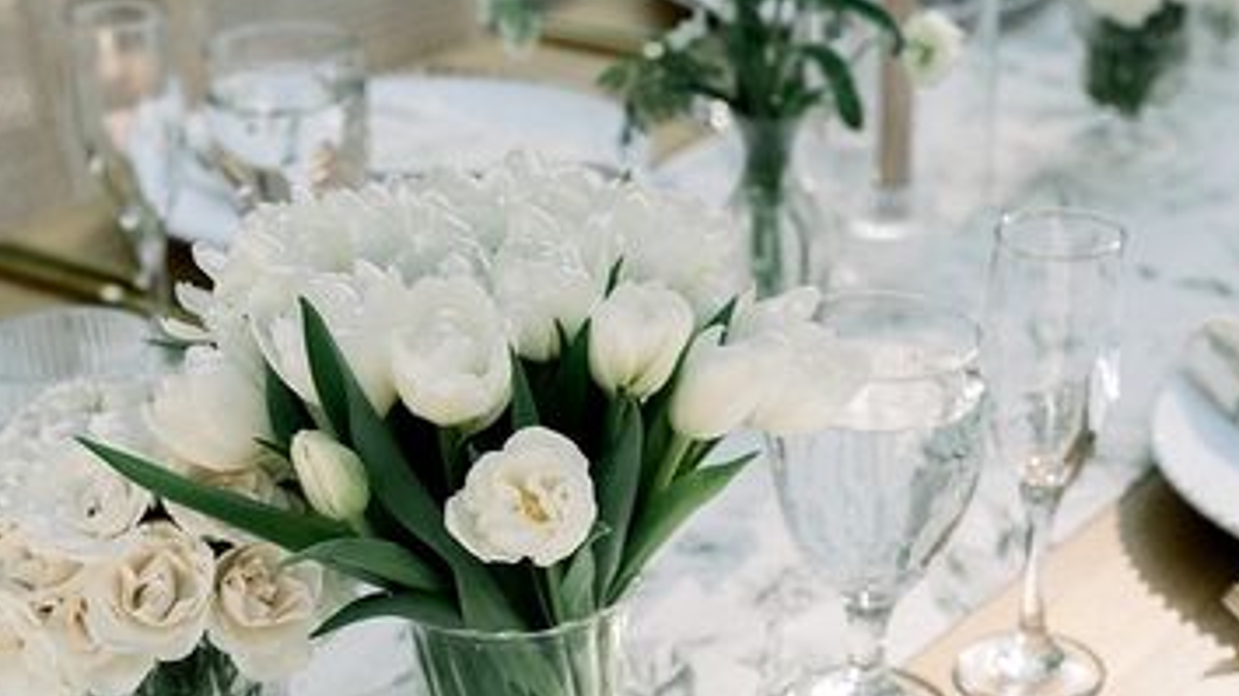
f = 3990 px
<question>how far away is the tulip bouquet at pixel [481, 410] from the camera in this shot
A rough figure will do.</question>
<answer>4 ft</answer>
